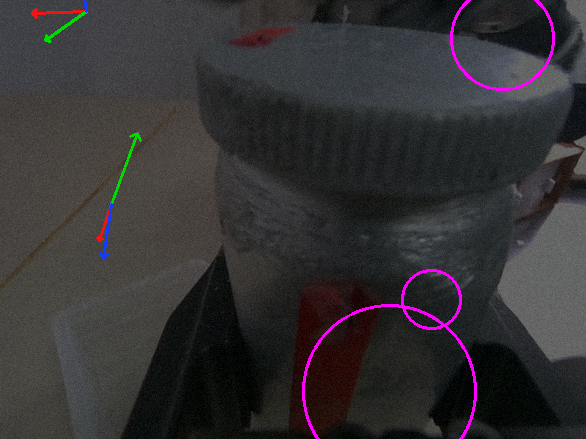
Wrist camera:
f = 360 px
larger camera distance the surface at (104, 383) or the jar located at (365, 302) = surface at (104, 383)
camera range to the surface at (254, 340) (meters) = 0.06
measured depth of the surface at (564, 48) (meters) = 0.27
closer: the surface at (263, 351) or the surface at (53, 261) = surface at (263, 351)
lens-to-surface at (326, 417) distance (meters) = 0.06
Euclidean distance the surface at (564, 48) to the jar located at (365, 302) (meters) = 0.33
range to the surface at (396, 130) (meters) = 0.05
